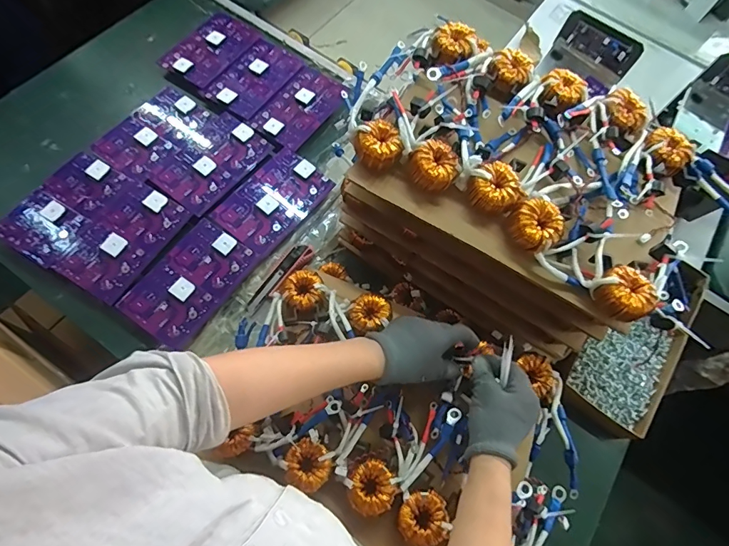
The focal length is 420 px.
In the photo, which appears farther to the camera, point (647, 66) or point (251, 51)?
point (647, 66)

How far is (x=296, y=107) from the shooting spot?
835 millimetres

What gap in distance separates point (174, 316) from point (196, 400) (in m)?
0.346

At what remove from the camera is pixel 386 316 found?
0.587 metres

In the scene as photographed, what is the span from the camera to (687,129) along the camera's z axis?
2.544ft

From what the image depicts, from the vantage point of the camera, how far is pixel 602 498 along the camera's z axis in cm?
64.1

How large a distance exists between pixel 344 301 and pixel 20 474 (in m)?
0.422

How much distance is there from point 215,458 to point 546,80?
2.149ft

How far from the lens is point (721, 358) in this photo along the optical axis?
0.833m

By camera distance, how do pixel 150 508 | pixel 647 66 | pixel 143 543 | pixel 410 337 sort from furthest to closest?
pixel 647 66 > pixel 410 337 > pixel 150 508 > pixel 143 543

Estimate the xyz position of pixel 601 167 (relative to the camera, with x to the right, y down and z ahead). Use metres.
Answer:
(0.310, -0.138, 0.547)

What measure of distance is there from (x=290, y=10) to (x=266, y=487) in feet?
3.494

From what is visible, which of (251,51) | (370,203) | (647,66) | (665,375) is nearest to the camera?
(370,203)

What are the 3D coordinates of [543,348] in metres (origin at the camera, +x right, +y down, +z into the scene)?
(0.270, 0.114, 0.631)

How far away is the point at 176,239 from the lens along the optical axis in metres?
0.708

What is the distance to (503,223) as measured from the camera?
525 mm

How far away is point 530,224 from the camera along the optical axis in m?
0.488

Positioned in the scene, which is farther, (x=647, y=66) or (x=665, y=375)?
(x=647, y=66)

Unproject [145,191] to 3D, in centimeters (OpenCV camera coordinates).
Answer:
(-38.5, -14.4, 73.6)

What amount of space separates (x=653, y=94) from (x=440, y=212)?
962mm

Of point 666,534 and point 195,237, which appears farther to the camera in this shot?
point 666,534

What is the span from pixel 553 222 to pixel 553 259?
4.8 centimetres

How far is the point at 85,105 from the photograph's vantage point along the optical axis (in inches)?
32.85
